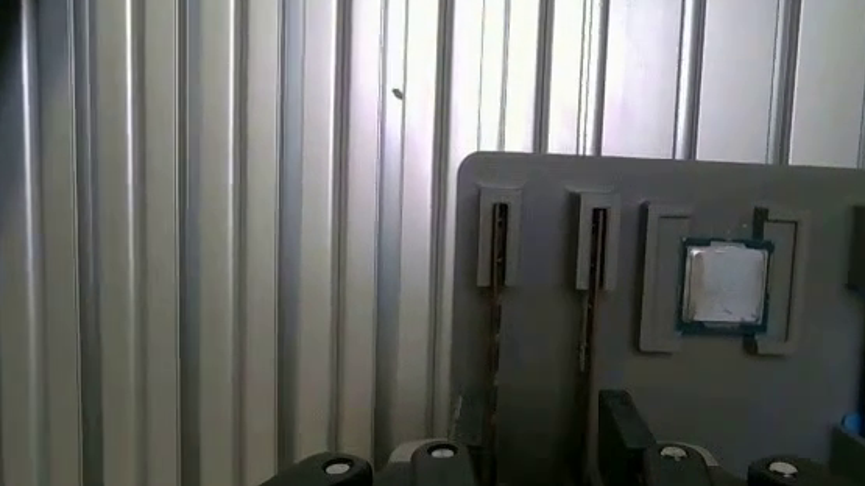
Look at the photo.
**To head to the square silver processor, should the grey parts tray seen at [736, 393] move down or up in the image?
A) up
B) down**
A

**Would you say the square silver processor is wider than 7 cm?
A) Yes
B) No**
B

